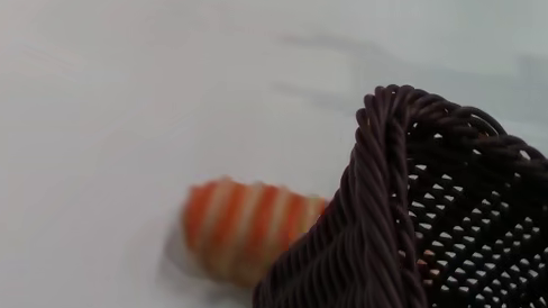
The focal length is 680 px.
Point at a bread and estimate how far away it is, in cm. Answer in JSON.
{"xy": [252, 227], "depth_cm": 47.1}
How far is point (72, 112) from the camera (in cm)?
62.9
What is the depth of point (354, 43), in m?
0.74
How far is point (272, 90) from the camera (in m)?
0.67
